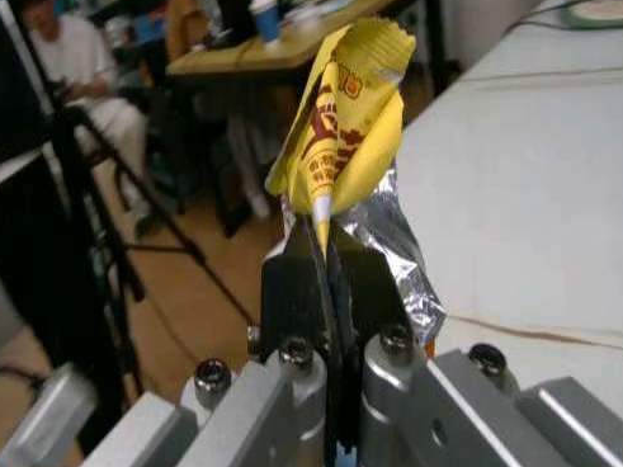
So how far away from us is the wrapper at (343, 121) in this picture (inches)? Say it as you would aloud.
Answer:
six inches
What is the depth value of the spot at (146, 109) (inches)? Say it as you would aloud.
Answer:
ninety-five inches
If I'm looking through this camera, how far away is the spot at (443, 124) (inches)? Say it as you would aloud.
Answer:
twenty-two inches
What is the distance between the spot at (168, 309) and the wrapper at (343, 121), measured point to point (inches)? Say it as you would aloud.
Answer:
seventy-six inches
i need the depth for the spot at (168, 309)
Answer in inches. Say it as you would aloud.
Answer:
seventy-six inches
In terms of distance from the camera, does the spot at (515, 62) exceed the spot at (149, 222)? Yes or no?
Answer:
no
Let me check the distance from the spot at (146, 109) to the spot at (602, 128). Answer in inches. Say it as you would aloud.
Answer:
ninety-four inches
